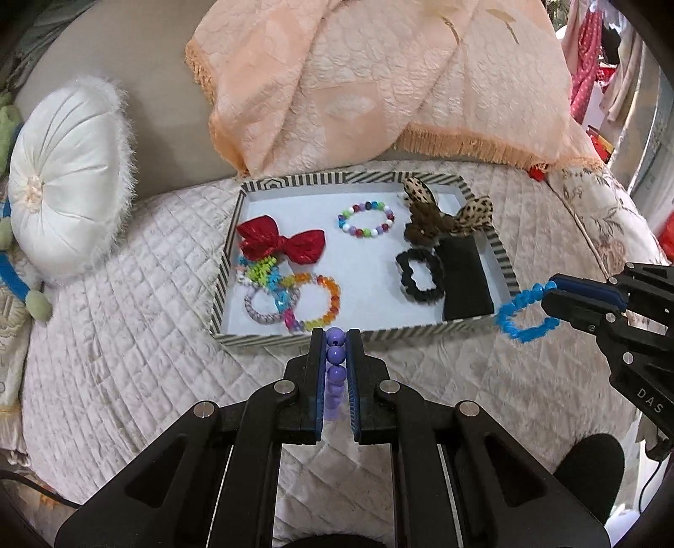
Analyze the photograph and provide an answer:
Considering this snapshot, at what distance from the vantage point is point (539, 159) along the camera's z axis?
42.3 centimetres

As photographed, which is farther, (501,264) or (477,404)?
(501,264)

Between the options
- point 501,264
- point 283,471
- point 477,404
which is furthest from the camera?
point 501,264

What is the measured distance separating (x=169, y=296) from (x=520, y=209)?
55.8 cm

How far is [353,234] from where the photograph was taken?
32.1 cm

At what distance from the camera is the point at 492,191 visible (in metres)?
0.380

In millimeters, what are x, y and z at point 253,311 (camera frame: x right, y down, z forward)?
(-83, 36, 262)

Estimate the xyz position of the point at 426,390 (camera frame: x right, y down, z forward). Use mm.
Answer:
(89, 109, 222)

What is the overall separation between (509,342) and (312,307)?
22.8 centimetres

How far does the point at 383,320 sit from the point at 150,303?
0.296 meters

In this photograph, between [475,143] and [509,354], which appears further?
[475,143]

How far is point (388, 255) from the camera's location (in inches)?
11.99

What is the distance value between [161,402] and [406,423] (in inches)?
10.78

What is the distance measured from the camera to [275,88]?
0.950 ft

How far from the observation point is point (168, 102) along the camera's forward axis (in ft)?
0.997

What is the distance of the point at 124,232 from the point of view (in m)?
0.356

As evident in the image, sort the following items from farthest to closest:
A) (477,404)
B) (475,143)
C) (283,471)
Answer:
(475,143)
(283,471)
(477,404)

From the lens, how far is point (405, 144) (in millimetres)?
386

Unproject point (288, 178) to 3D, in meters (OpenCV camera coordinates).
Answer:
(-0.063, -0.137, 0.340)

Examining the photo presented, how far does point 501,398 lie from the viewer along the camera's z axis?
0.206 metres

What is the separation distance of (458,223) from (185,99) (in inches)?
18.53

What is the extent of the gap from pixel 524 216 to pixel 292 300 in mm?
398
